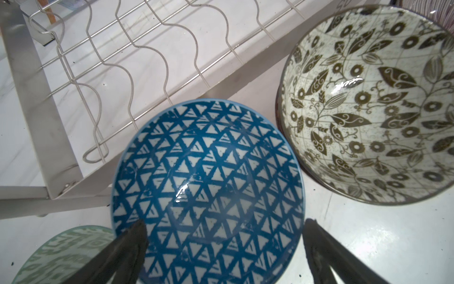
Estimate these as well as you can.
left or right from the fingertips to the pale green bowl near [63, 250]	left
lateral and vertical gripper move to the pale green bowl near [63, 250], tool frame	left: 0.127 m, down: 0.044 m
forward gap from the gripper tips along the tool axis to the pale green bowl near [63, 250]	0.016 m
